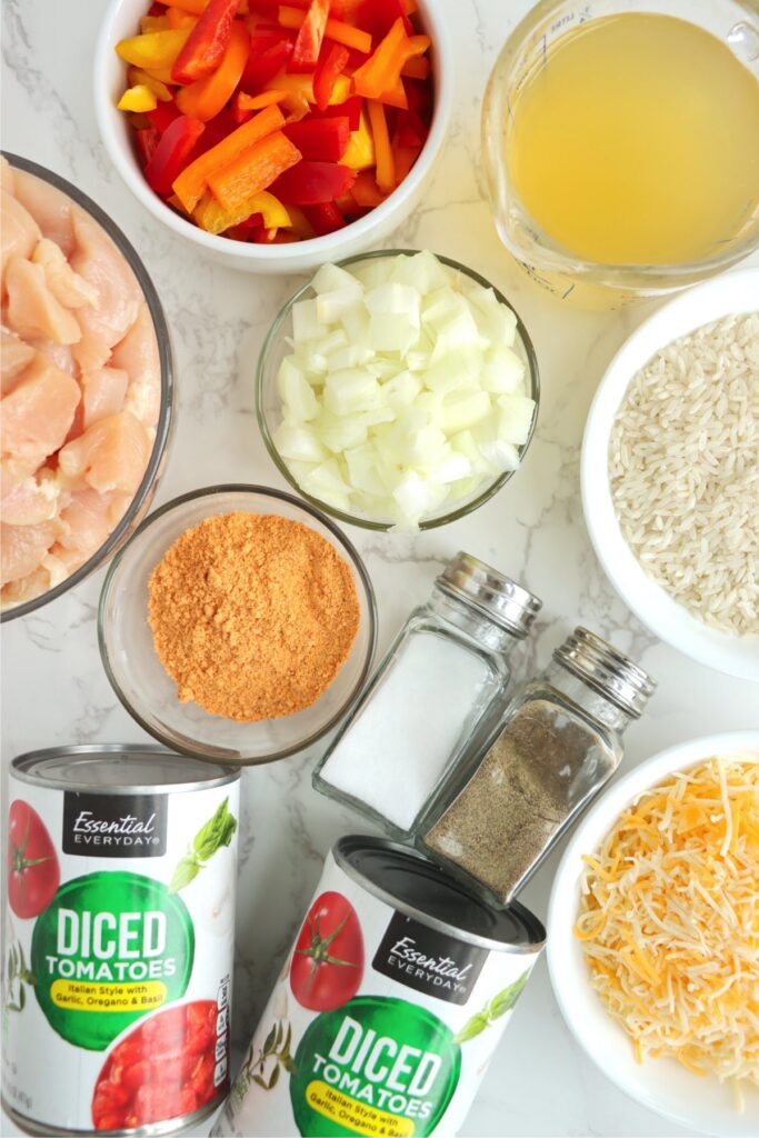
[request] Width of the salt shaker at column 429, row 695 please. Roughly is fine.
[reply] 4 centimetres
[request] How far is the glass bowl of diced onion at column 397, row 390 from where the picture was taken? Roughly is fine.
[reply] 46 centimetres
[request] The small glass bowl of taco seasoning at column 237, row 625 width? Roughly is fine.
[reply] 9 centimetres
[request] Planning a pinch grasp: is the ground black pepper in shaker at column 538, row 767 narrower than the 5 centimetres finger gap? True or false?
[reply] true
[request] Find the true width of the glass bowl of diced onion at column 397, row 390. Roughly is fine.
[reply] 9 centimetres
[request] Longest side of the ground black pepper in shaker at column 538, row 767 — how long? Roughly is fine.
[reply] 9 centimetres
